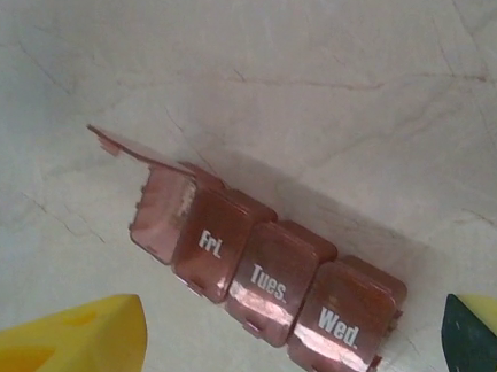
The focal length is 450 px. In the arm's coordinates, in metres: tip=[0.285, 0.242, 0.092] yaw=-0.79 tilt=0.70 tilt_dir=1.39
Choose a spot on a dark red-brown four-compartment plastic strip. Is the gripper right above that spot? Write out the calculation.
Dark red-brown four-compartment plastic strip: pixel (311, 301)
Going straight down, the gripper lands at: (378, 269)
Gap right in the picture ~ -0.022 m
Gap up in the picture ~ -0.011 m
Picture right, in the arm's axes = (cos(yaw), sin(yaw)) = (cos(-0.79), sin(-0.79)) = (0.704, -0.710)
Picture up, in the arm's axes = (-sin(yaw), cos(yaw)) = (0.710, 0.704)
Move = gap right * picture right + gap up * picture up = -0.022 * (0.704, -0.710) + (-0.011) * (0.710, 0.704) = (-0.023, 0.008) m
Target = tip + move = (0.285, 0.242) + (-0.023, 0.008) = (0.262, 0.250) m
Distance to move = sqrt((-0.023)**2 + 0.008**2) = 0.024 m
Lined up (within 0.02 m)? 0.024 >= 0.02, so no
